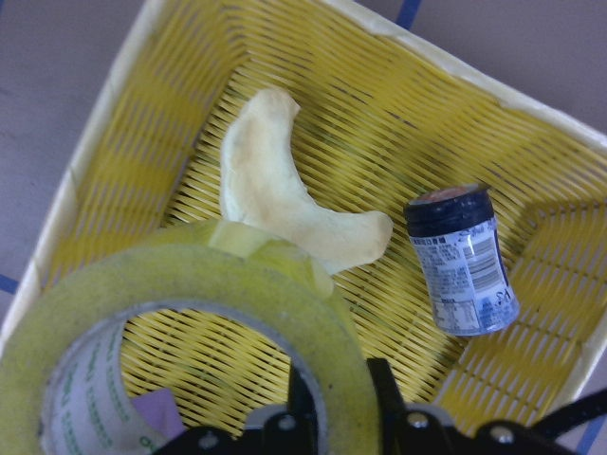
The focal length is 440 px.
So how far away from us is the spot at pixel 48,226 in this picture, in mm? ~218 mm
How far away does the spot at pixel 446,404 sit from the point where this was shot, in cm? ~29.5 cm
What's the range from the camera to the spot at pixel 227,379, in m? ~0.297 m
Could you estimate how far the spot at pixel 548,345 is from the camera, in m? ~0.250 m
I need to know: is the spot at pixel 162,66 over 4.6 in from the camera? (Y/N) Y
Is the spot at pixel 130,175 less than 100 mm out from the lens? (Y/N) N
